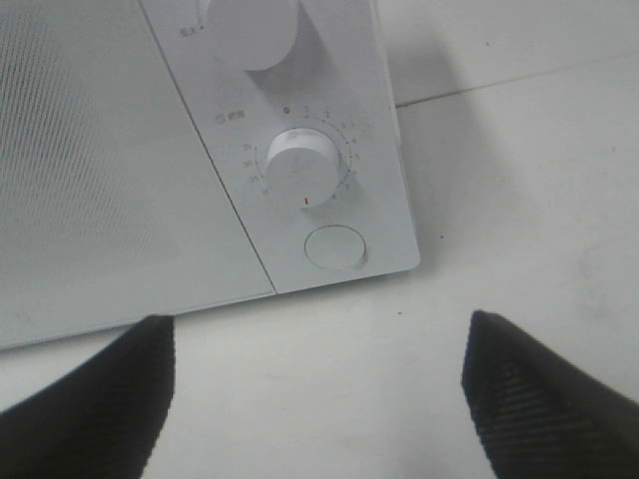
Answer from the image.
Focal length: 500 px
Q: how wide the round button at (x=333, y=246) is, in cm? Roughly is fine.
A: 3
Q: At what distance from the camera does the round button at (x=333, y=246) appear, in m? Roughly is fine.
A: 0.29
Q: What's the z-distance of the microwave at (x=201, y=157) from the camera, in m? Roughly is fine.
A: 0.25
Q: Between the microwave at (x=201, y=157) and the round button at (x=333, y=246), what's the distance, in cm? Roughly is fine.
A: 9
